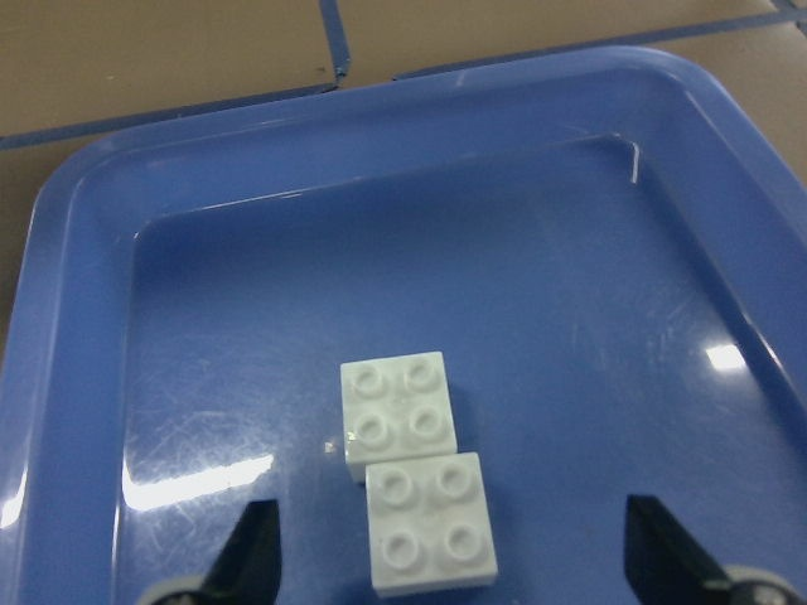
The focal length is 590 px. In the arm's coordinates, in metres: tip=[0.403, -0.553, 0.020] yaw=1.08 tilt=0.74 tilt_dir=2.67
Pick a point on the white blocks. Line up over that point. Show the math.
White blocks: pixel (415, 473)
Spot straight below the gripper: (449, 513)
Error right in the image ≈ -0.010 m
Error up in the image ≈ 0.010 m
Image right, in the arm's axes = (cos(yaw), sin(yaw)) = (cos(1.08), sin(1.08)) = (0.471, 0.882)
Image up, in the arm's axes = (-sin(yaw), cos(yaw)) = (-0.882, 0.471)
Move = error right * image right + error up * image up = -0.010 * (0.471, 0.882) + 0.010 * (-0.882, 0.471) = (-0.014, -0.004) m
Target = tip + move = (0.403, -0.553) + (-0.014, -0.004) = (0.389, -0.557) m
Length of the move = sqrt((-0.014)^2 + (-0.004)^2) = 0.015 m
Lined up to begin with (within 0.02 m)? 0.015 < 0.02, so yes
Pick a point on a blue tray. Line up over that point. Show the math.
Blue tray: pixel (75, 253)
Spot straight below the gripper: (449, 513)
Error right in the image ≈ -0.131 m
Error up in the image ≈ 0.092 m
Image right, in the arm's axes = (cos(yaw), sin(yaw)) = (cos(1.08), sin(1.08)) = (0.471, 0.882)
Image up, in the arm's axes = (-sin(yaw), cos(yaw)) = (-0.882, 0.471)
Move = error right * image right + error up * image up = -0.131 * (0.471, 0.882) + 0.092 * (-0.882, 0.471) = (-0.143, -0.072) m
Target = tip + move = (0.403, -0.553) + (-0.143, -0.072) = (0.260, -0.625) m
Length of the move = sqrt((-0.143)^2 + (-0.072)^2) = 0.160 m
Lined up to begin with (within 0.02 m)? 0.160 >= 0.02, so no
